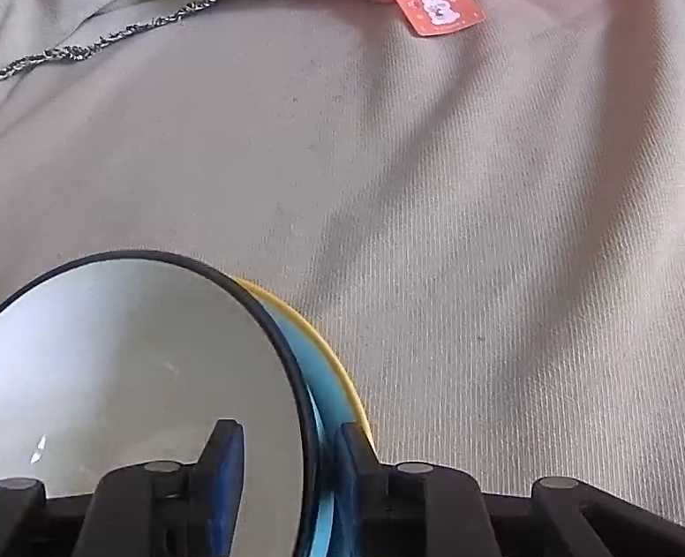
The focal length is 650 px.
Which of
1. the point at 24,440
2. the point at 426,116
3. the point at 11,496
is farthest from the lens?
the point at 426,116

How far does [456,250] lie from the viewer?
0.266m

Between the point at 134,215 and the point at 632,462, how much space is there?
255 mm

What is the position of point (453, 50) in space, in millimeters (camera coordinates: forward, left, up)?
(326, -59, 118)

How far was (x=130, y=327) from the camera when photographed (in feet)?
0.557

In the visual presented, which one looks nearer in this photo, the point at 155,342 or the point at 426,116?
the point at 155,342

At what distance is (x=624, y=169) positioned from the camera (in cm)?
26.1

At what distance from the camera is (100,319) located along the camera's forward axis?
0.559ft

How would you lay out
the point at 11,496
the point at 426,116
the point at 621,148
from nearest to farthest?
1. the point at 11,496
2. the point at 621,148
3. the point at 426,116

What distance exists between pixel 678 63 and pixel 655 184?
7.7 centimetres

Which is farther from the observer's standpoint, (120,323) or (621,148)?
(621,148)

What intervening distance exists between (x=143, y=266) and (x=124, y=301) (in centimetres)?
1.3

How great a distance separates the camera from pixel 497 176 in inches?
10.99

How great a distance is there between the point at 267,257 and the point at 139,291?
0.405 feet

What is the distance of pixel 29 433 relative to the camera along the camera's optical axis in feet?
0.553

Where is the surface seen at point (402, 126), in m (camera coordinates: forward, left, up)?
(0.307, -0.029, 0.072)

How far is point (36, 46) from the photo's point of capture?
0.434m

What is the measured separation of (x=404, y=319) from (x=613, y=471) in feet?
0.325

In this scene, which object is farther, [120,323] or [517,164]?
[517,164]

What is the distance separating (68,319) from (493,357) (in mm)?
149

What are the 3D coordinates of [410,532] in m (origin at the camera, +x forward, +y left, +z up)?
(0.095, -0.011, -0.039)

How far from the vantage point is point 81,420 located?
0.568 feet

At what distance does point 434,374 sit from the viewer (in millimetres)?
241
